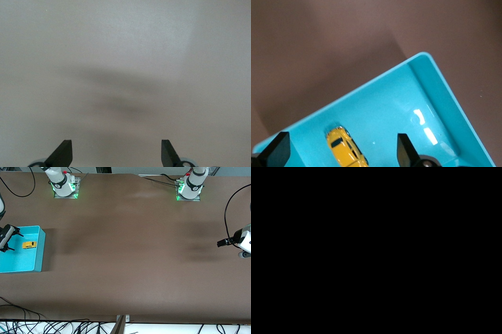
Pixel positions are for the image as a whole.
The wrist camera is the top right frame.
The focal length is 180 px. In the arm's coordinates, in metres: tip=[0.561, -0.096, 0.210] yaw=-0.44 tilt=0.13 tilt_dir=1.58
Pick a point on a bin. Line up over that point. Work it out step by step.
Bin: pixel (439, 80)
Going straight down, the gripper lands at: (356, 99)
Gap right in the image ≈ 0.134 m
Gap up in the image ≈ 0.042 m
Image right, in the arm's axes = (cos(yaw), sin(yaw)) = (cos(-0.44), sin(-0.44)) = (0.905, -0.426)
Image up, in the arm's axes = (-sin(yaw), cos(yaw)) = (0.426, 0.905)
Move = gap right × image right + gap up × image up = 0.134 × (0.905, -0.426) + 0.042 × (0.426, 0.905) = (0.139, -0.019) m
New position = tip + move = (0.561, -0.096) + (0.139, -0.019) = (0.700, -0.115) m
Distance to move = √(0.139² + (-0.019)²) = 0.140 m
Lined up to begin with (within 0.02 m)? 0.140 ≥ 0.02, so no
